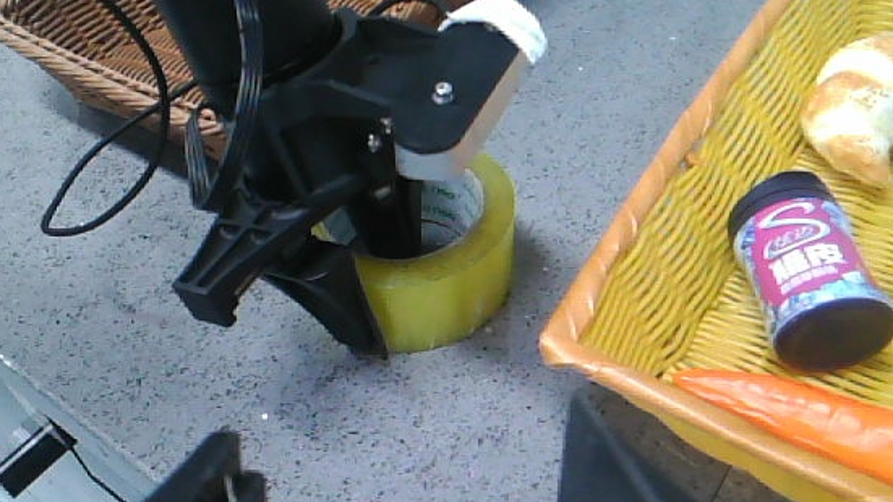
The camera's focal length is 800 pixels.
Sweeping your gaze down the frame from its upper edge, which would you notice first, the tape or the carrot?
The tape.
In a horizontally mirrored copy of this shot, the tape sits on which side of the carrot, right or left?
Right.
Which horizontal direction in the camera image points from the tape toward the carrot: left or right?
Right.
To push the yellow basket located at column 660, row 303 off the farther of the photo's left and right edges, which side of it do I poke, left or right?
Right.
